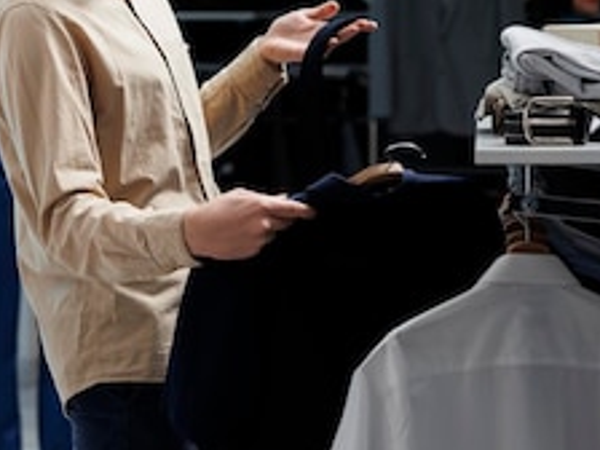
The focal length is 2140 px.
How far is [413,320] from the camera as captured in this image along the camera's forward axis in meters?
2.64

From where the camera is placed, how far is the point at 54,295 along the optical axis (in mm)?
2903

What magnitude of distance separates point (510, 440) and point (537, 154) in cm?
40

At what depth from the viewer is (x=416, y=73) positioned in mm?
8545

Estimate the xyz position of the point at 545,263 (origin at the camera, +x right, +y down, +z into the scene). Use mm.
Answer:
(306, 48, 2681)

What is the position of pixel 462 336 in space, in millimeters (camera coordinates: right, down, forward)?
(202, 138, 2676)

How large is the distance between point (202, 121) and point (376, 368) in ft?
1.89

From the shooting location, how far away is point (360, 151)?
33.0 ft

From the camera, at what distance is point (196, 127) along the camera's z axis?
9.92ft

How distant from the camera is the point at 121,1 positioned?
9.81 ft

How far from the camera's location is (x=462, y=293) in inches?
107

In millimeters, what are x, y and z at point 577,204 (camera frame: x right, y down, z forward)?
(349, -26, 2700)

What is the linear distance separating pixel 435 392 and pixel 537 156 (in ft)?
1.14

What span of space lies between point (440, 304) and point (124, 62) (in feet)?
1.83

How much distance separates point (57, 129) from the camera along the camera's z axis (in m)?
2.75

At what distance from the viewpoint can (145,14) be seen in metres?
3.05
